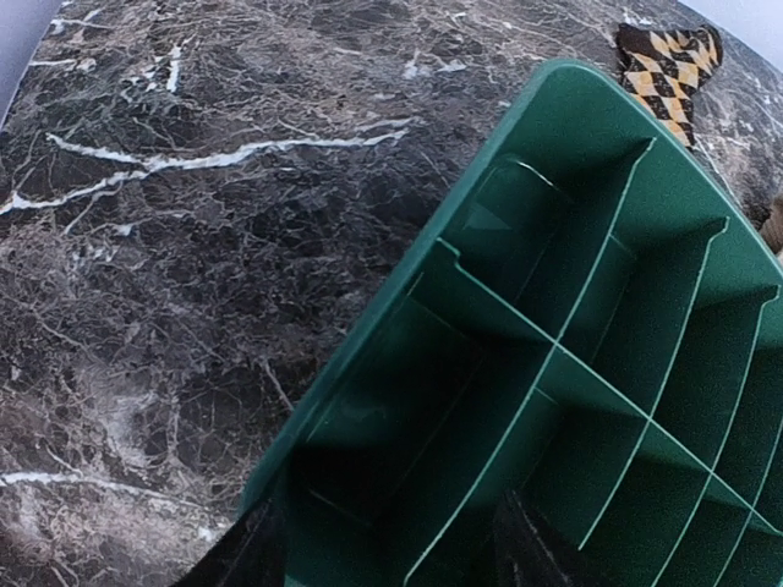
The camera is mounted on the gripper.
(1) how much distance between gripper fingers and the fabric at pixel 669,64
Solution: 40.3 cm
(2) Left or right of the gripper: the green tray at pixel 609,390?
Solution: right
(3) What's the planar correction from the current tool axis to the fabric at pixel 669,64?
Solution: 25.3 cm to the right; 16.1 cm up
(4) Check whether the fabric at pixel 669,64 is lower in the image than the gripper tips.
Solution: no
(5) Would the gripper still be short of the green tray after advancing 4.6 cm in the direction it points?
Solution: yes
